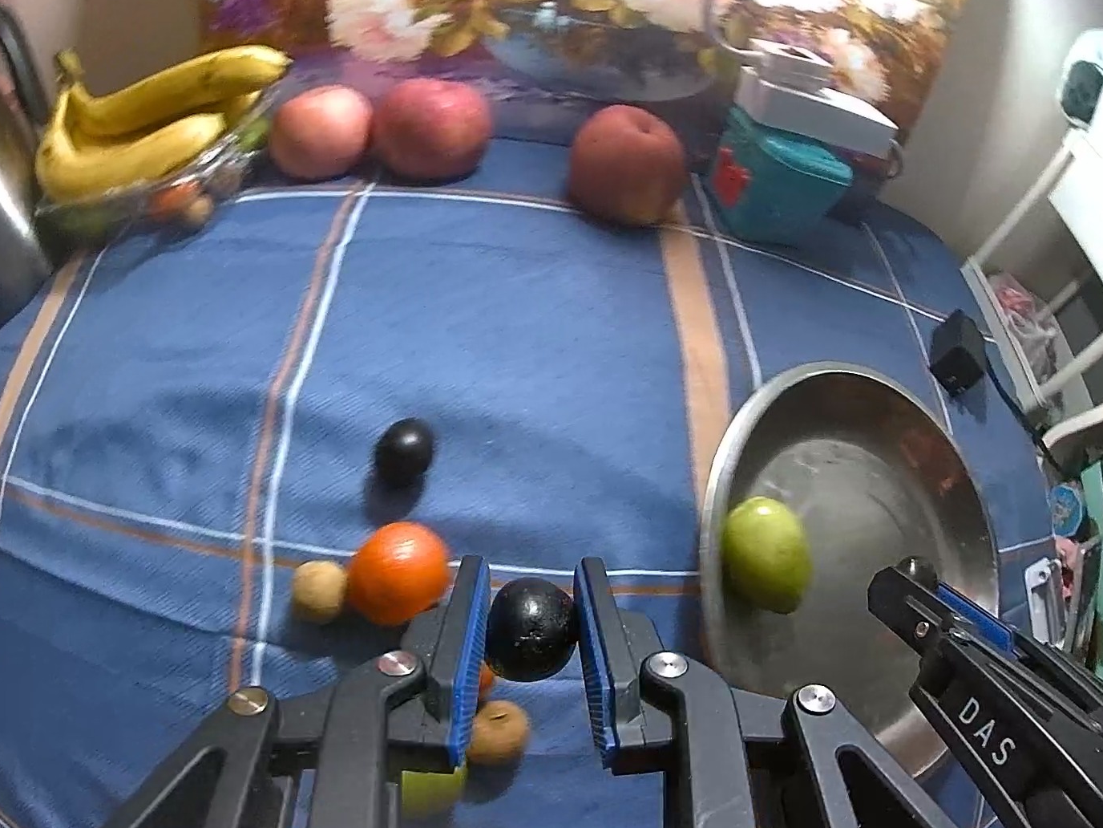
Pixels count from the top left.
Prompt: In which direction, left or right, would the blue checked cloth seen at (195, 374) travel across the frame if it were taken away from the middle?
a: left b: right
Response: a

Prompt: Moving the small brown fruit seen at (319, 589) which way, right or left, would make it more off-centre in the picture?
a: right b: left
Response: b

Prompt: Switching sharp focus from the small black round fruit seen at (530, 637) to the small brown fruit seen at (319, 589), should the focus distance move nearer or farther?
a: nearer b: farther
Response: b

Prompt: Could the gripper sweep through the whole right half of the photo and hit the part of the blue checked cloth seen at (195, 374)?
a: yes b: no
Response: b

Prompt: If someone who confuses left with right were asked to point at the object on the right here, which would they point at, the small brown fruit seen at (319, 589) or the small black round fruit seen at (530, 637)?
a: the small black round fruit b: the small brown fruit
Response: b

